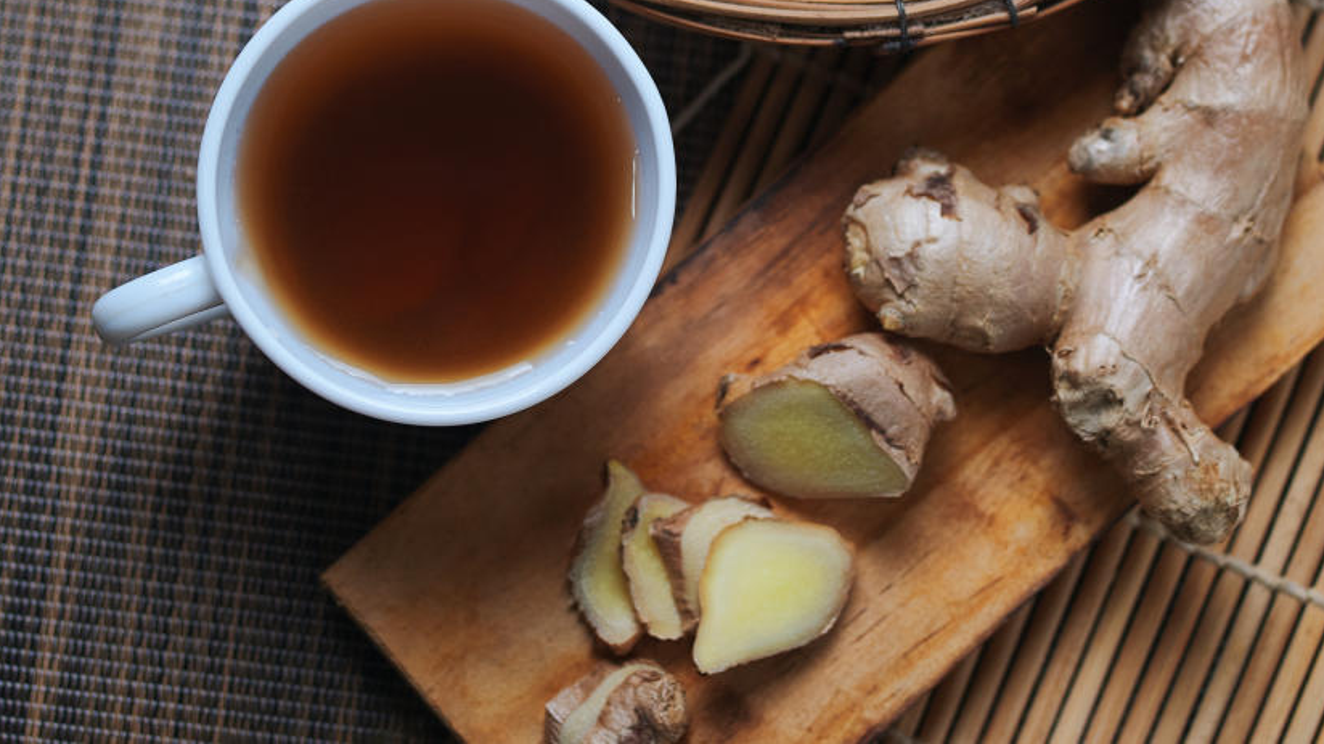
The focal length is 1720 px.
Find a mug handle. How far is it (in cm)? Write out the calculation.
Position in the image: (158, 304)
Endpoints: (93, 323), (216, 288)
Apparent size = √((216 − 93)² + (323 − 288)²) = 128 px
True size ≈ 2.1 cm
Depth = focal length × true size ÷ apparent size = 1720 × 2.1 ÷ 128 = 28.2 cm
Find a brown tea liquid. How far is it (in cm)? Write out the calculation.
Position in the image: (436, 187)
Endpoints: (243, 225), (630, 142)
Apparent size = √((630 − 243)² + (225 − 142)²) = 396 px
True size ≈ 7.5 cm
Depth = focal length × true size ÷ apparent size = 1720 × 7.5 ÷ 396 = 32.6 cm
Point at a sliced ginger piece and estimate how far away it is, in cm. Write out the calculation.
Position in the image: (836, 420)
Endpoints: (720, 441), (950, 397)
Apparent size = √((950 − 720)² + (441 − 397)²) = 234 px
True size ≈ 4.7 cm
Depth = focal length × true size ÷ apparent size = 1720 × 4.7 ÷ 234 = 34.5 cm
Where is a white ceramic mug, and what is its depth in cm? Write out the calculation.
Position in the image: (257, 304)
Endpoints: (93, 323), (661, 105)
Apparent size = √((661 − 93)² + (323 − 105)²) = 608 px
True size ≈ 10.7 cm
Depth = focal length × true size ÷ apparent size = 1720 × 10.7 ÷ 608 = 30.3 cm
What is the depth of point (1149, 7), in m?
0.357
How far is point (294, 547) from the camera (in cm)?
37.5
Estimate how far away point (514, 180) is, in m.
0.331
